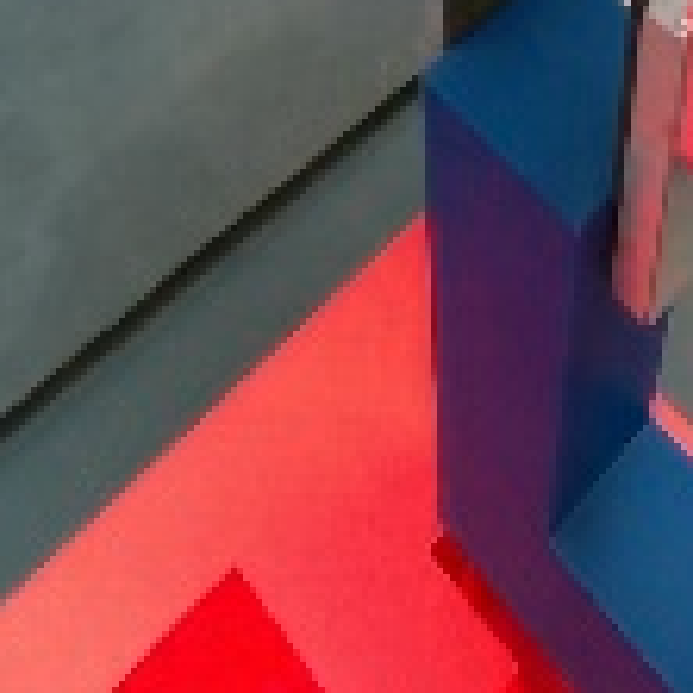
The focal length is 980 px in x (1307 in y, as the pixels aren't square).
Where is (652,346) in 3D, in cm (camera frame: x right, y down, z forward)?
(5.8, 0.0, 18.0)

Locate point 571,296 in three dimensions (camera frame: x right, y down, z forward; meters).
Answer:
(0.034, -0.006, 0.145)

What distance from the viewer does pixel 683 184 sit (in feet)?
0.419

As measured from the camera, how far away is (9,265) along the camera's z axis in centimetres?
33.4

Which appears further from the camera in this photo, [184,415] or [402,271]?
[184,415]

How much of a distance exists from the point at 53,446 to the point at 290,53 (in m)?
0.132

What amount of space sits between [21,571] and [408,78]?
191 millimetres

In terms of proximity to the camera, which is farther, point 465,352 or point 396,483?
point 396,483

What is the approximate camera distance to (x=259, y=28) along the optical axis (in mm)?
362

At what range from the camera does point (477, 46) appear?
0.504 feet

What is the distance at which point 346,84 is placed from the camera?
0.374m

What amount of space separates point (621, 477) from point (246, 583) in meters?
0.092

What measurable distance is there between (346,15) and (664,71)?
0.886ft

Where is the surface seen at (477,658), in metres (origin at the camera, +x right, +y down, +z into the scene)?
(0.029, 0.052, 0.215)

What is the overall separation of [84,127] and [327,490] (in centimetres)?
15.1

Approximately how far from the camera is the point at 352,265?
1.154ft

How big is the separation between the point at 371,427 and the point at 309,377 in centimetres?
2.1

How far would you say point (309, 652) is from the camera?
22.2 cm

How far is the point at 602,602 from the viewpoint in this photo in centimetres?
18.4

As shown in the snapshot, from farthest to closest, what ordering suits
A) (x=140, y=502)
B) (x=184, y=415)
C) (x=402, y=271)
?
(x=184, y=415), (x=402, y=271), (x=140, y=502)

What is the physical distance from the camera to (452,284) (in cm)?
17.3

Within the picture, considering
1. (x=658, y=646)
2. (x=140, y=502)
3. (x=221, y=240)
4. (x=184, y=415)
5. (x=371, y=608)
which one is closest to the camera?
(x=658, y=646)

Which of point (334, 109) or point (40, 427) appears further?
point (334, 109)
